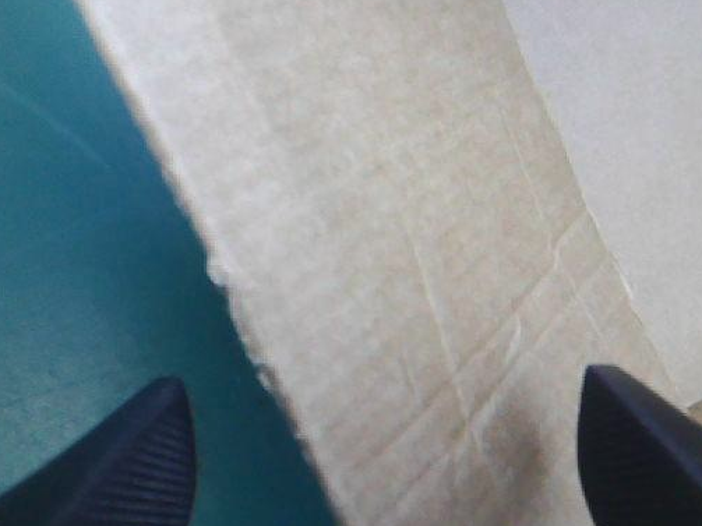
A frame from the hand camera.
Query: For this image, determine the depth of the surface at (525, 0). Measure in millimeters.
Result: 189 millimeters
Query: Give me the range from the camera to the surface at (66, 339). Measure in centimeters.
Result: 20.7 centimeters
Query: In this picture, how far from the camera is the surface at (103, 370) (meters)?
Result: 0.209 meters
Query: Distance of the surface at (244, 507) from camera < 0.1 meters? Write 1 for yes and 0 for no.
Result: 0
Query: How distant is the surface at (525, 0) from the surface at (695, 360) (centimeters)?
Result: 12.0 centimeters
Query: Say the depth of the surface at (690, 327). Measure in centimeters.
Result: 20.8 centimeters
